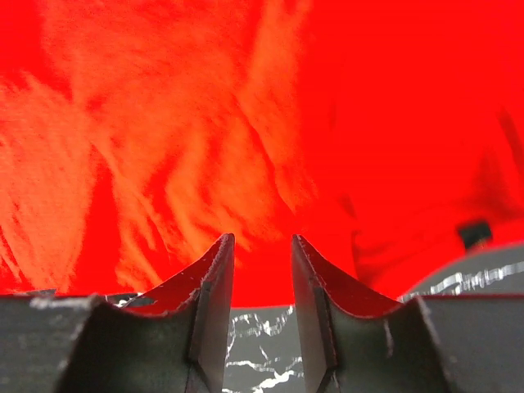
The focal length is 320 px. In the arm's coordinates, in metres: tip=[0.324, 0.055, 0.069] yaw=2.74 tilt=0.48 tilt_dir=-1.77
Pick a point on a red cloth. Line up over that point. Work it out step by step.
Red cloth: at (355, 126)
Going straight down, the gripper lands at: (272, 190)
Gap right in the image ≈ 0.048 m
Gap up in the image ≈ 0.042 m
Image right, in the arm's axes = (cos(yaw), sin(yaw)) = (cos(2.74), sin(2.74)) = (-0.920, 0.391)
Image up, in the arm's axes = (-sin(yaw), cos(yaw)) = (-0.391, -0.920)
Move = gap right × image right + gap up × image up = 0.048 × (-0.920, 0.391) + 0.042 × (-0.391, -0.920) = (-0.061, -0.020) m
Goal = tip + move = (0.324, 0.055) + (-0.061, -0.020) = (0.263, 0.035) m
Length of the move = √((-0.061)² + (-0.020)²) = 0.064 m
Lined up before moving (within 0.02 m)? 0.064 ≥ 0.02, so no
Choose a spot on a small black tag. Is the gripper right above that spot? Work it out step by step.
Small black tag: at (473, 233)
Going straight down, the gripper lands at: (272, 190)
Gap right in the image ≈ 0.127 m
Gap up in the image ≈ -0.022 m
Image right, in the arm's axes = (cos(yaw), sin(yaw)) = (cos(2.74), sin(2.74)) = (-0.920, 0.391)
Image up, in the arm's axes = (-sin(yaw), cos(yaw)) = (-0.391, -0.920)
Move = gap right × image right + gap up × image up = 0.127 × (-0.920, 0.391) + (-0.022) × (-0.391, -0.920) = (-0.108, 0.070) m
Goal = tip + move = (0.324, 0.055) + (-0.108, 0.070) = (0.216, 0.125) m
Length of the move = √((-0.108)² + 0.070²) = 0.129 m
Lined up (within 0.02 m)? 0.129 ≥ 0.02, so no
